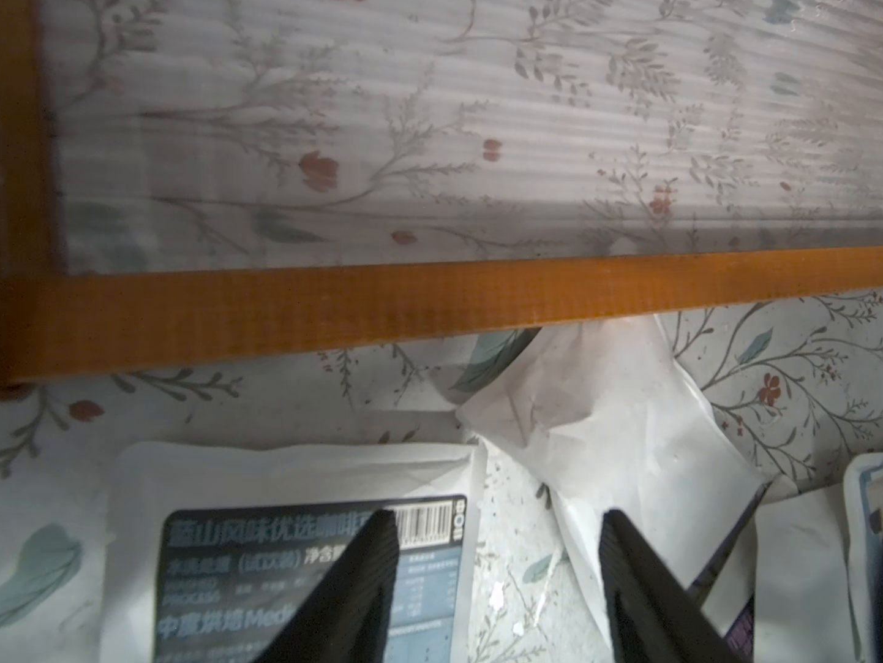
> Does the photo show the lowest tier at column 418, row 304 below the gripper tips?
No.
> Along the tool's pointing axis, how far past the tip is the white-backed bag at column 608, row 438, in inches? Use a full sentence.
Counting only the direction the gripper points, the white-backed bag at column 608, row 438 is ahead of the jaw tips by 1.8 in.
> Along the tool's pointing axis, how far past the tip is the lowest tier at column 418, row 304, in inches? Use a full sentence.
Counting only the direction the gripper points, the lowest tier at column 418, row 304 is ahead of the jaw tips by 1.5 in.
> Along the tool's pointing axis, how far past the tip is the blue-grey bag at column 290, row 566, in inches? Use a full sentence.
Counting only the direction the gripper points, the blue-grey bag at column 290, row 566 is ahead of the jaw tips by 0.5 in.
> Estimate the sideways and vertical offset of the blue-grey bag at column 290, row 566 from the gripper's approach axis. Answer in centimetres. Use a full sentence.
To center the blue-grey bag at column 290, row 566 on the tool axis, the gripper moves 6.0 cm to the left and 3.3 cm down.
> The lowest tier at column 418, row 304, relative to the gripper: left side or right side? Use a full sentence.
Measured against the claw, the lowest tier at column 418, row 304 lies left.
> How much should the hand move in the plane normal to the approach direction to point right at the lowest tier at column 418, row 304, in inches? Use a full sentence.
The sideways and vertical offset from the gripper's axis to the lowest tier at column 418, row 304 is 0.8 in to the left and 1.4 in up.
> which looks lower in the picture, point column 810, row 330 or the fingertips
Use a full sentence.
The fingertips are lower in the picture.
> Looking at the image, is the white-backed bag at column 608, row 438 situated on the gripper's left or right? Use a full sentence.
From the hand's current position, the white-backed bag at column 608, row 438 is to the right.
